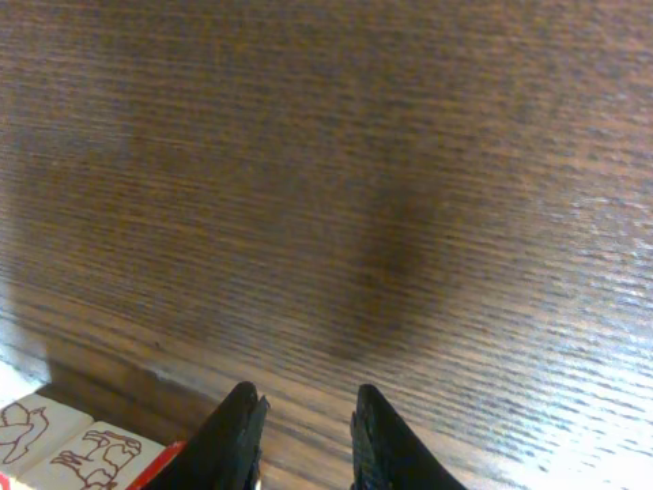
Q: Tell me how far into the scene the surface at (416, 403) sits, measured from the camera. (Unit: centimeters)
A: Around 10.9 centimeters.
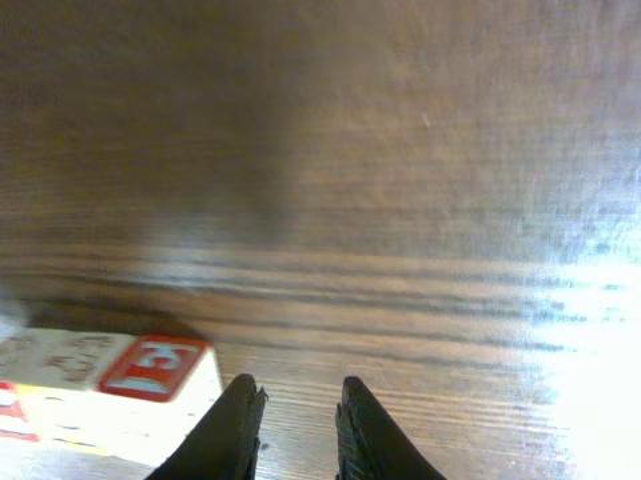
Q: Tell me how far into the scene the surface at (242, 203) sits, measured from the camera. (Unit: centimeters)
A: Around 12.6 centimeters.
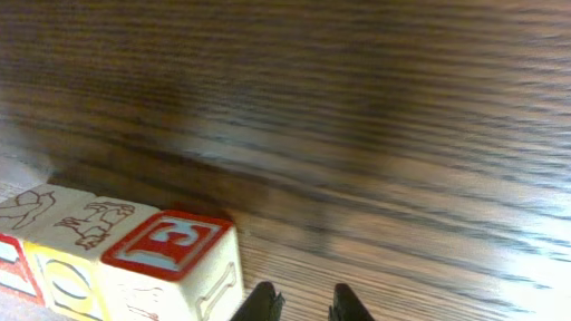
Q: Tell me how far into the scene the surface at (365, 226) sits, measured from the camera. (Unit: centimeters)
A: Around 10.0 centimeters.
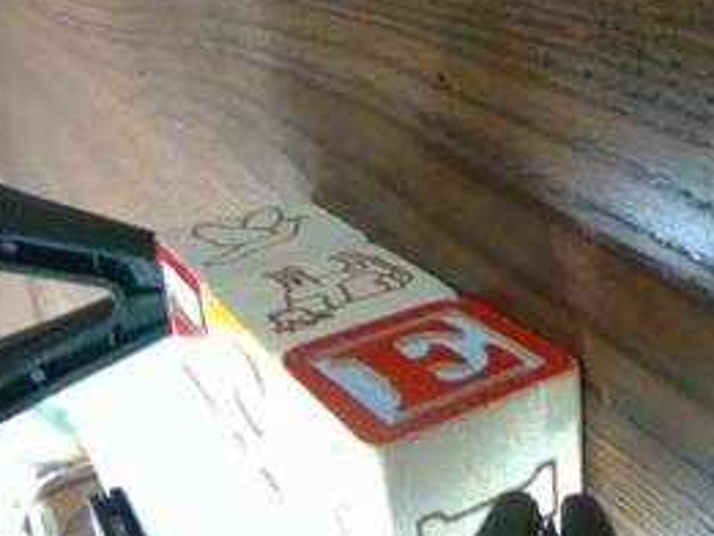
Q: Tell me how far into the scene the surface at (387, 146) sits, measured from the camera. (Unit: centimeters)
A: Around 14.7 centimeters.
